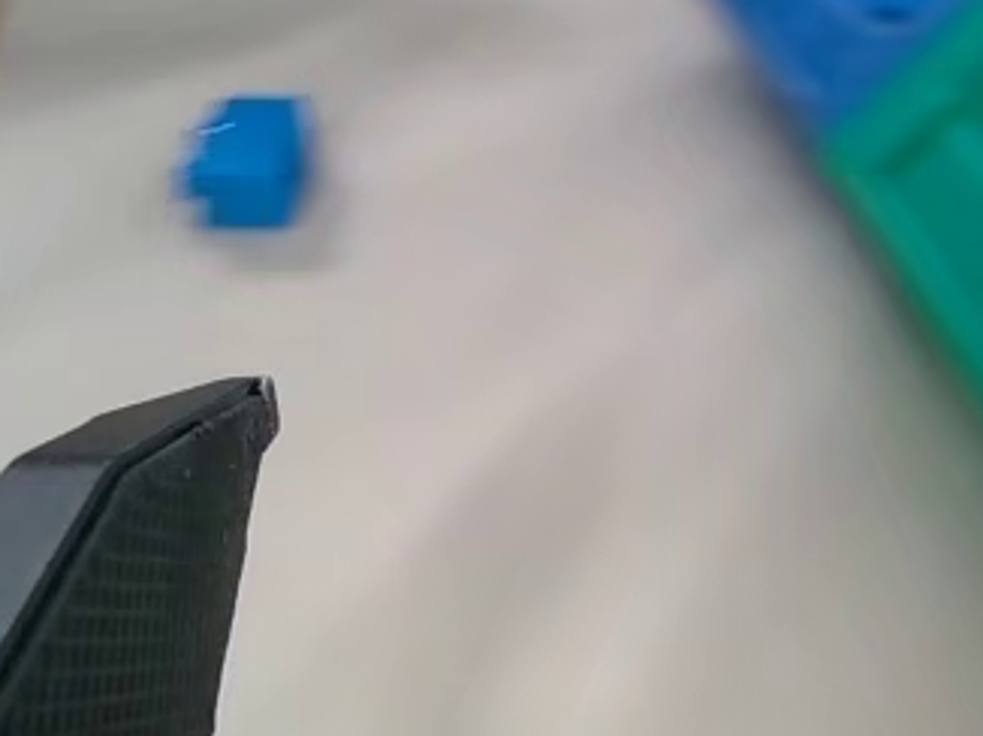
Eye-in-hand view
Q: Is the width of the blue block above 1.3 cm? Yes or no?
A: yes
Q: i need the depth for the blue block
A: Maybe 25.6 cm.
